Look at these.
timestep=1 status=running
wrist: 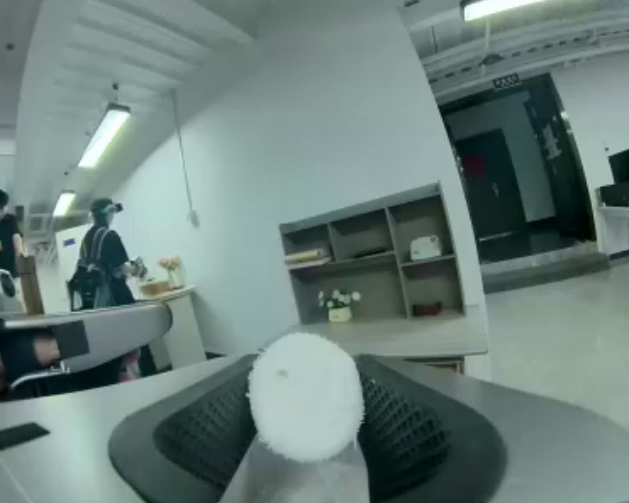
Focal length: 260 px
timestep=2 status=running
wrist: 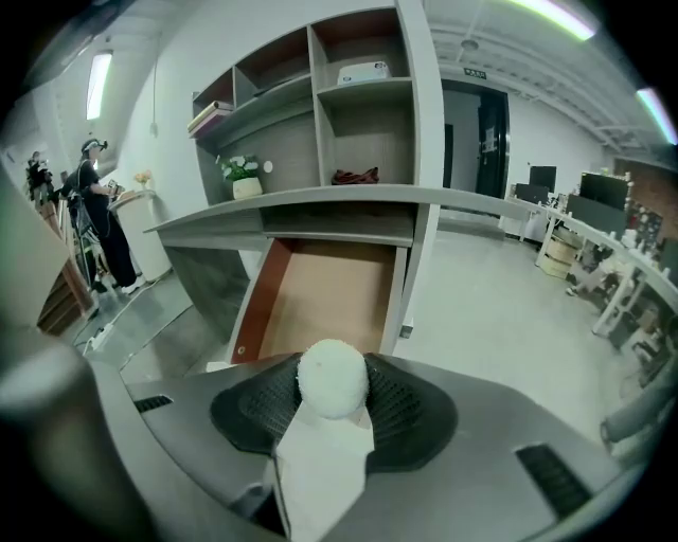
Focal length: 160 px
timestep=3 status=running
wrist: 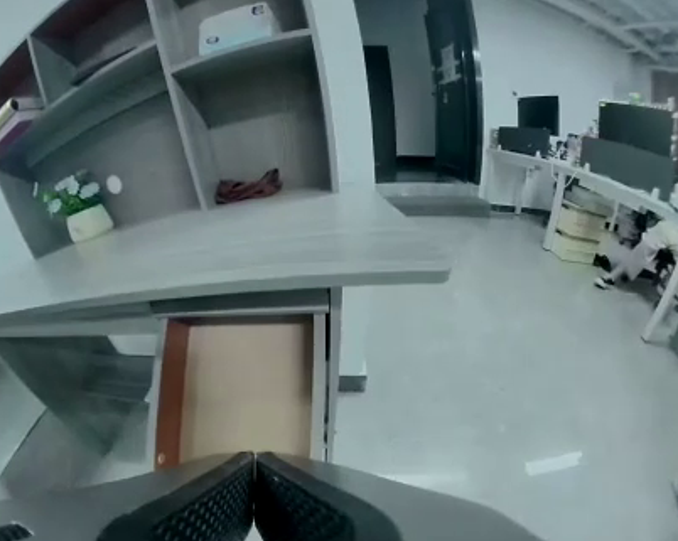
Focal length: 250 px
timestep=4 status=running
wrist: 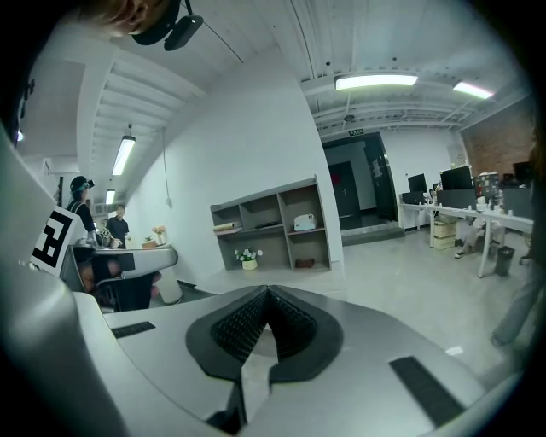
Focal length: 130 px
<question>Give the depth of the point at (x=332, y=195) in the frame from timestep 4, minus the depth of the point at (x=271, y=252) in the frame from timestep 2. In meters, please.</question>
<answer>0.56 metres</answer>
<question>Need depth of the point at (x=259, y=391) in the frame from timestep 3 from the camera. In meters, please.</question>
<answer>~0.24 metres</answer>
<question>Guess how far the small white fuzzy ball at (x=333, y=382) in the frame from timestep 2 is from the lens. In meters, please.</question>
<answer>~0.09 metres</answer>
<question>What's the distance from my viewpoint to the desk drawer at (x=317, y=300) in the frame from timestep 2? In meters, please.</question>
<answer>~0.21 metres</answer>
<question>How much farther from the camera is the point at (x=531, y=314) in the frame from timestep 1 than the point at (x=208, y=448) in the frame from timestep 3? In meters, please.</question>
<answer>1.69 metres</answer>
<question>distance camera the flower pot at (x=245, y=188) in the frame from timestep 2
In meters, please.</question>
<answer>~0.52 metres</answer>
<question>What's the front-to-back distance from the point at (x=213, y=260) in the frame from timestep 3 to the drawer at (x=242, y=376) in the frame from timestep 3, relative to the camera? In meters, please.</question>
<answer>~0.03 metres</answer>
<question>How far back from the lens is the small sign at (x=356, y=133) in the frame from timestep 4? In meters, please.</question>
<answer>~1.97 metres</answer>
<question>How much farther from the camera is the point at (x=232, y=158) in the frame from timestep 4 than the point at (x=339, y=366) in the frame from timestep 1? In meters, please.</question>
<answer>0.88 metres</answer>
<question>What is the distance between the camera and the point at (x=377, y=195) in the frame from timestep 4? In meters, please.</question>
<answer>~2.88 metres</answer>
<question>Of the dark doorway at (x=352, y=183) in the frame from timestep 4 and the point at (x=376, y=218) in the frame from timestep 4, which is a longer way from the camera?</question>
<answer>the dark doorway at (x=352, y=183) in the frame from timestep 4</answer>
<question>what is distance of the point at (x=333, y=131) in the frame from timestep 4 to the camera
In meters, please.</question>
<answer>~2.31 metres</answer>
